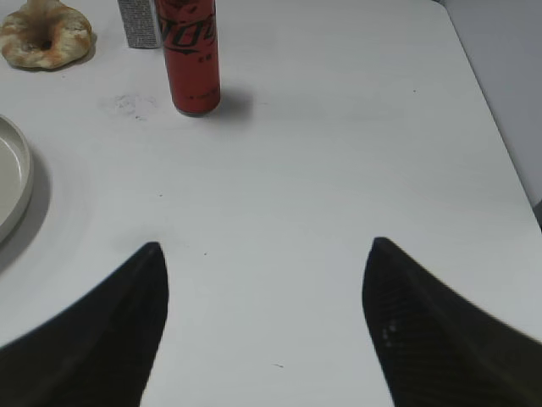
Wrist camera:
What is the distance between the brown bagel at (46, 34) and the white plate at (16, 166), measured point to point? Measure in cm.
About 20.2 centimetres
